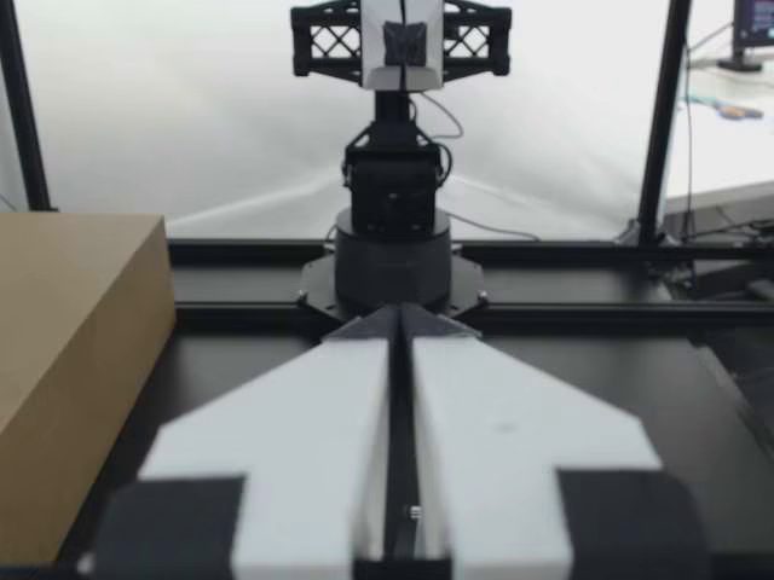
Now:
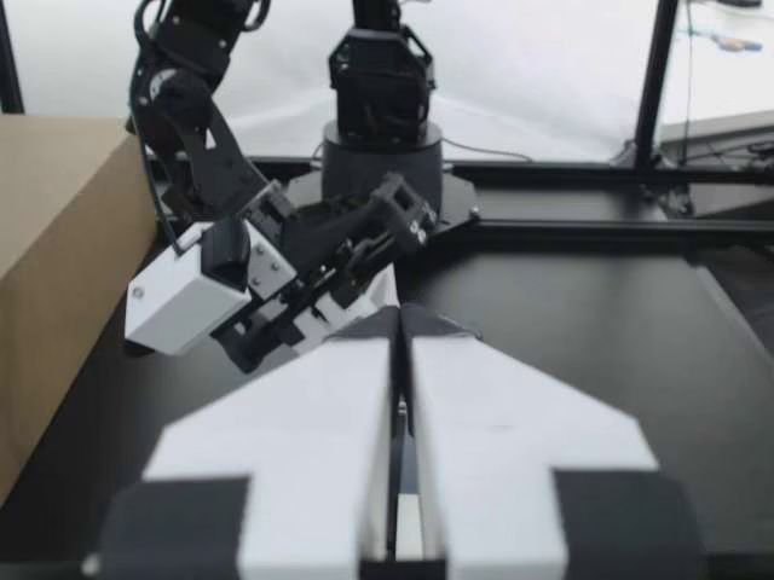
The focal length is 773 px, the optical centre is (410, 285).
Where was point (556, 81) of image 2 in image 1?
[561, 161]
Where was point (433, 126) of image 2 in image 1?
[442, 213]
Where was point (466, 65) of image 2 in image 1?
[473, 146]
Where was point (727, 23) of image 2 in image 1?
[728, 90]
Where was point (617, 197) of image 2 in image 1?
[622, 275]
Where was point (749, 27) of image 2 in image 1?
[750, 93]
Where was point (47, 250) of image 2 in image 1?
[75, 355]
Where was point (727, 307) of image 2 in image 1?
[732, 391]
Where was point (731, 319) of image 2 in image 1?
[735, 404]
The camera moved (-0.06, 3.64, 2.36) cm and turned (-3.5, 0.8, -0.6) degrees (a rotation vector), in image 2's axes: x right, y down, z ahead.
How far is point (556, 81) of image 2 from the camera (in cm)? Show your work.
Same point in image 1: (561, 161)
Lens distortion: small
With the camera's turn undone = (561, 161) rotated by (3.5, -0.8, 0.6) degrees = (553, 114)
Disparity in y = 114 - 81 = 33 px
Pixels from centre = 114 - 285 = -171 px
Depth = (focal length * move down - pixels from centre * move ahead) / disparity = (773 * 3.64 - (-171) * 2.36) / 33 = (2813.72 - (-403.56)) / 33 = 3217.28 / 33 = 97.5 cm
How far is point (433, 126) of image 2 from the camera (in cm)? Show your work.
Same point in image 1: (442, 213)
Lens distortion: small
With the camera's turn undone = (442, 213) rotated by (3.5, -0.8, 0.6) degrees = (432, 165)
Disparity in y = 165 - 126 = 39 px
Pixels from centre = 165 - 285 = -120 px
Depth = (focal length * move down - pixels from centre * move ahead) / disparity = (773 * 3.64 - (-120) * 2.36) / 39 = (2813.72 - (-283.2)) / 39 = 3096.92 / 39 = 79.4 cm
